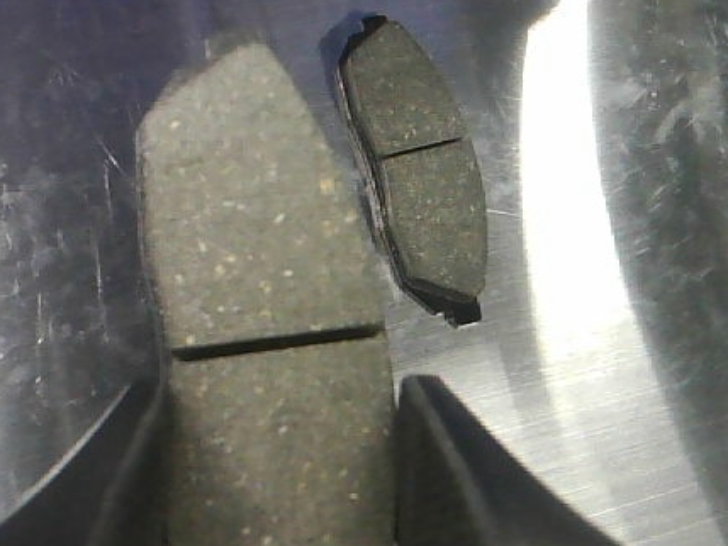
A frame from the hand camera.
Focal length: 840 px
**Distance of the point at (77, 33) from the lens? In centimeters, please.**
Estimated at 28.0 cm.

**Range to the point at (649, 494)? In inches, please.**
10.9 in from the camera.

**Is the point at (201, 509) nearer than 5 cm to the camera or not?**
no

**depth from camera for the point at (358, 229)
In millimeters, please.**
Approximately 123 mm.

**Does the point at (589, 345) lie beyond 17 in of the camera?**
no

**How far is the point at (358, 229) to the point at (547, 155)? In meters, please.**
Roughly 0.191 m.

